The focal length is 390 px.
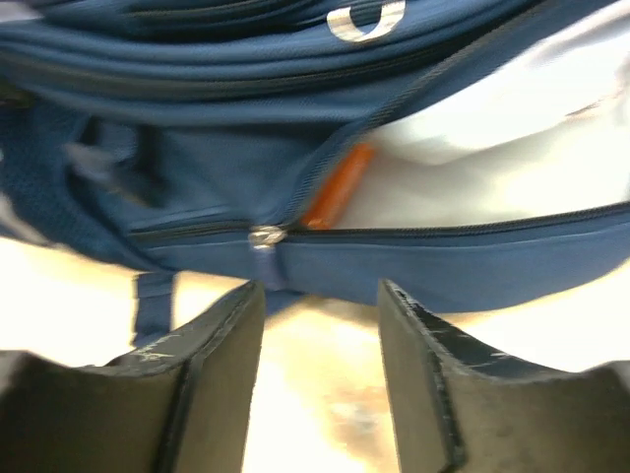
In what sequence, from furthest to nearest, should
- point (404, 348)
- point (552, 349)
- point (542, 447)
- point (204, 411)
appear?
point (552, 349) → point (404, 348) → point (204, 411) → point (542, 447)

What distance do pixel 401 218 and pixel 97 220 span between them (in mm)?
177

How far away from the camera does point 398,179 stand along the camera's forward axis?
8.53 inches

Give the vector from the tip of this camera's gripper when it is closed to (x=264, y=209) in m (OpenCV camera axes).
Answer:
(-0.026, -0.033, 0.054)

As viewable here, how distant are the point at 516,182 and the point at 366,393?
0.142 metres

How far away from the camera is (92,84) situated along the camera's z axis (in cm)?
17.6

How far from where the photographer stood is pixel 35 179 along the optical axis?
22.0 cm

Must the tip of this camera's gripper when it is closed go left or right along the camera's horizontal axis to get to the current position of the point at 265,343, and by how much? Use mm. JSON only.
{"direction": "left", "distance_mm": 28}

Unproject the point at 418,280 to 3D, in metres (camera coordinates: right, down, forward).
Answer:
(0.050, 0.021, 0.191)

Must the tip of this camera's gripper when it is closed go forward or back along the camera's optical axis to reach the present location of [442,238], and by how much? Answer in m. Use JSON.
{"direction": "forward", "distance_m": 0.029}

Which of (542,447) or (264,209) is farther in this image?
(264,209)

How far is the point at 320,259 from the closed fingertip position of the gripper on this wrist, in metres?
0.051

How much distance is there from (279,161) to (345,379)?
0.118 metres

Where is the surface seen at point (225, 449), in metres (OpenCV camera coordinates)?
(-0.022, 0.051, 0.094)

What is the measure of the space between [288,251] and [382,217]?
57mm

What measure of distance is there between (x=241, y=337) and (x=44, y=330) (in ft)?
0.712

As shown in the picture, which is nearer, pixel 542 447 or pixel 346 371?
pixel 542 447

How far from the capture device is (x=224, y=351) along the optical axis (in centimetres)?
9.3

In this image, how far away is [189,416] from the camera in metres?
0.069

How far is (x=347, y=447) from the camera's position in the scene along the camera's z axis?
194 millimetres

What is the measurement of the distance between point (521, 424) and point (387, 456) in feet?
0.537

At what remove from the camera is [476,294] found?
0.191 metres

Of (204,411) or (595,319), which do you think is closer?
(204,411)

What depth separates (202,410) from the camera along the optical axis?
0.249 ft

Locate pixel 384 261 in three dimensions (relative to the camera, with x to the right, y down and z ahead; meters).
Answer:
(0.033, 0.011, 0.191)

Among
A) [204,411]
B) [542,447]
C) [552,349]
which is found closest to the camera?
[542,447]

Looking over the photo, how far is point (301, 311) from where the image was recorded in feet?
0.727
